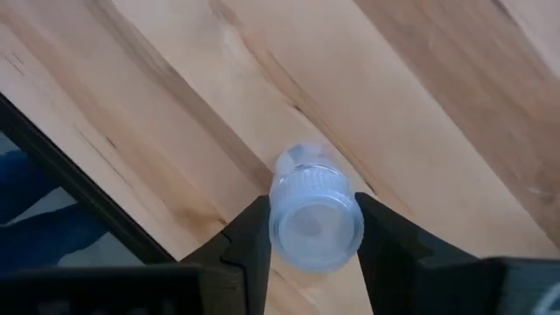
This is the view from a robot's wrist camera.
**Question:** If I'm looking through this camera, how far away is point (x=283, y=52)?
**Answer:** approx. 14.1 centimetres

**Question:** Tell me if point (x=390, y=203) is nearer to the camera than 8.3 centimetres.
**Answer:** no

**Question:** Measure point (x=390, y=203) to point (x=524, y=71), straight line.
**Answer:** approx. 8.7 centimetres

**Question:** Could you check if the white cap at (x=316, y=214) is closer to the camera than 17 centimetres?
**Answer:** yes

**Question:** Give the 3D distance separating point (x=190, y=175) and the white cap at (x=316, y=214).
**Answer:** approx. 10.7 centimetres

**Question:** Depth of point (x=163, y=168) from the viewer?
**Answer:** approx. 17.0 centimetres

**Question:** Which sits closer to the camera, point (x=87, y=108) or point (x=524, y=71), in this frame?
**Answer:** point (x=524, y=71)

